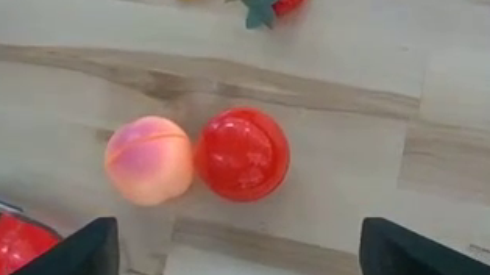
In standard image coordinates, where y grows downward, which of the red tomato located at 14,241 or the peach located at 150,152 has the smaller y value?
the peach
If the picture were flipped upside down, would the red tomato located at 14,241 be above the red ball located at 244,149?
yes
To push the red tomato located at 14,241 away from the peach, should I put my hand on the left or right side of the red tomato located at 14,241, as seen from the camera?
right
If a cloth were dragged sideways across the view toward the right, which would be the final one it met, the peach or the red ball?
the red ball
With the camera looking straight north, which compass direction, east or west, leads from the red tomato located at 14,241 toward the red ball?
east
